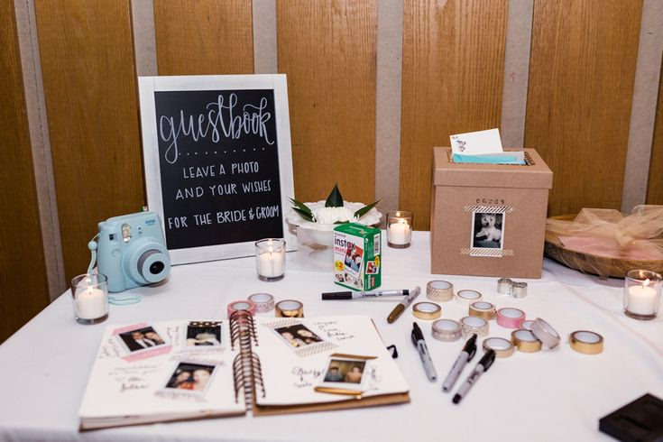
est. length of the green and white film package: 0.10 metres.
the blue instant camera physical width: 0.11 metres.
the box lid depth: 1.47 metres.
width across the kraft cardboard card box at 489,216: 0.23 metres.
